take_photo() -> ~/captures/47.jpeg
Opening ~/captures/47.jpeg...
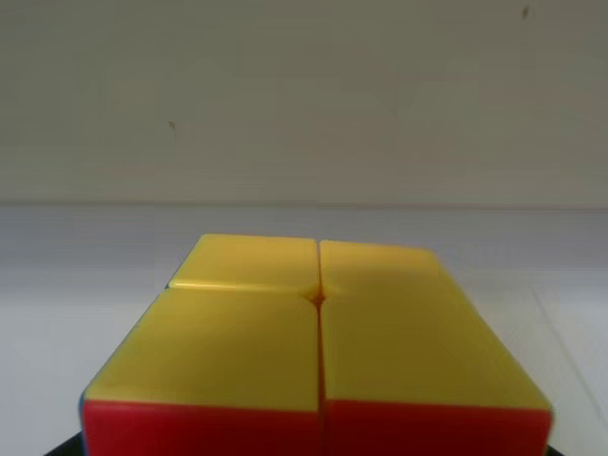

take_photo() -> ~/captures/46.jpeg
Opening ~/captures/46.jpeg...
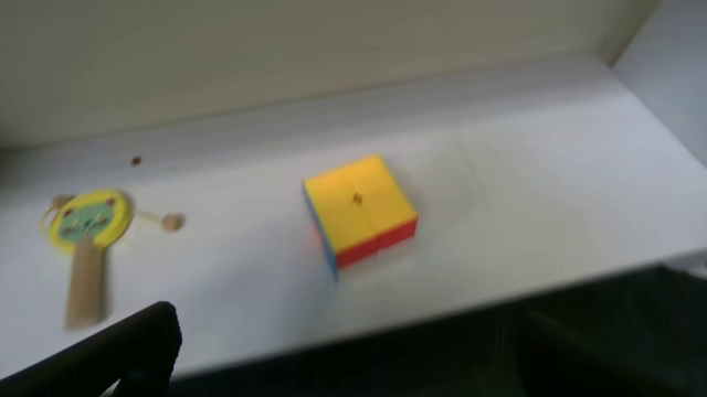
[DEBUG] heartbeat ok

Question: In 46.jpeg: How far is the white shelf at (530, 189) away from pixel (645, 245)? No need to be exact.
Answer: ~81 mm

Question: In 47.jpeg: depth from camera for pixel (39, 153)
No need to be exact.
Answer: ~203 mm

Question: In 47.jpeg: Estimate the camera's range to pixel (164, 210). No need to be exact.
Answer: ~226 mm

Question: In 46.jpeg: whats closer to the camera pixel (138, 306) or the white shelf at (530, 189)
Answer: Pixel (138, 306)

